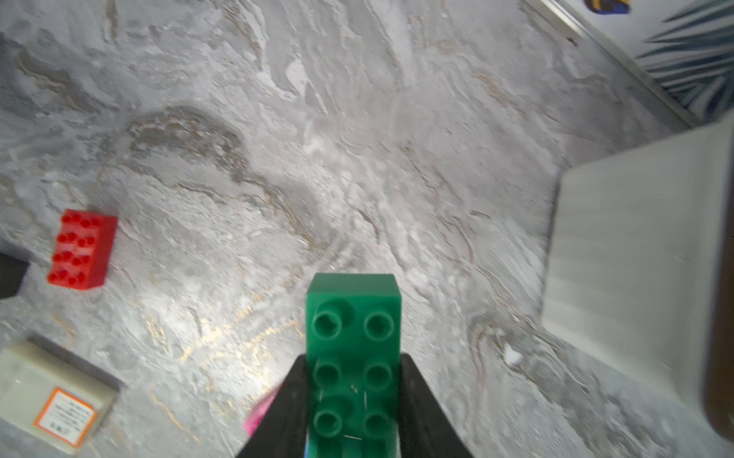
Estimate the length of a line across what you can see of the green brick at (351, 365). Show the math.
Physical span ≈ 2.9 cm
Edge pixels: (308, 365), (398, 365)
Apparent span = 398 - 308 = 90 px
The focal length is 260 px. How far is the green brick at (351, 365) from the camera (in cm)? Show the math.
Distance from the camera = focal length · physical span / apparent span = 260 · 2.9 / 90 = 8.4 cm
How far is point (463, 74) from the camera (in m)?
0.283
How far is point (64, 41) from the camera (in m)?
0.244
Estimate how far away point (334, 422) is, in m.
0.082
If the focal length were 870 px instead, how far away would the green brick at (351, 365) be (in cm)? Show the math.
Distance from the camera = focal length · physical span / apparent span = 870 · 2.9 / 90 = 28.0 cm
